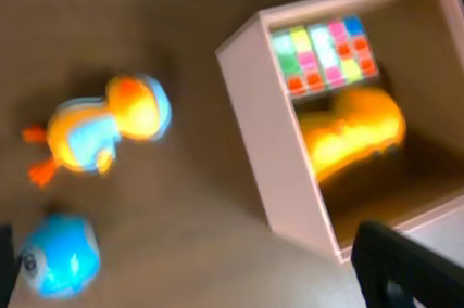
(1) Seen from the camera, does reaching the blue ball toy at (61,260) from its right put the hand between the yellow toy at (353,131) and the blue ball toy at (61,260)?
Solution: yes
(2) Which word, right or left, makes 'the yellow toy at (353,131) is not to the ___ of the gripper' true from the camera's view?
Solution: left
